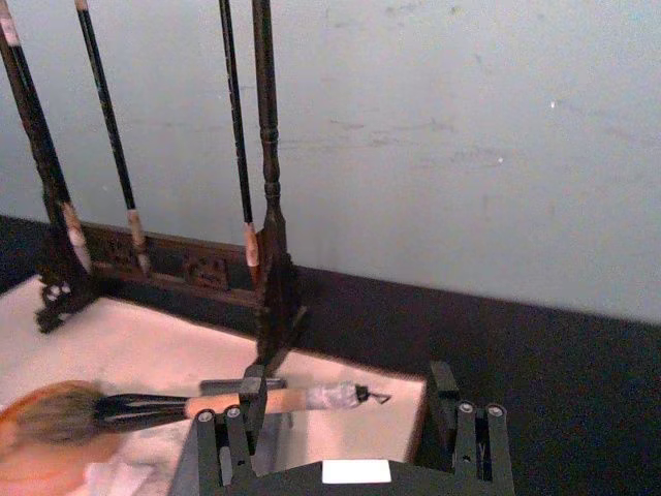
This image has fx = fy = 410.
### What's the distance from my viewpoint to the spot at [473, 323], in centimeters?
41.3 centimeters.

### What's the spatial distance between the spot at [442, 465] and the spot at [217, 34], in centimeters?
46.5 centimeters.

### What's the camera-distance offset of the spot at [640, 164] beyond the spot at [442, 465], in centimeters?
7.6 centimeters.

### How far is the spot at [87, 434] from where the picture was taken, in centimeters?
28.5 centimeters.

### Range to the spot at [217, 34], in centimeters?
44.4 centimeters.

### What is the distance between the spot at [400, 62] and the spot at [473, 323], measured point to point, in centimeters?
26.9 centimeters.

### how far is it the spot at [640, 164] to the spot at [295, 321]
In centimeters, please.
34.3 centimeters.

### depth of the spot at [295, 321]
In centimeters, please.
39.4 centimeters.

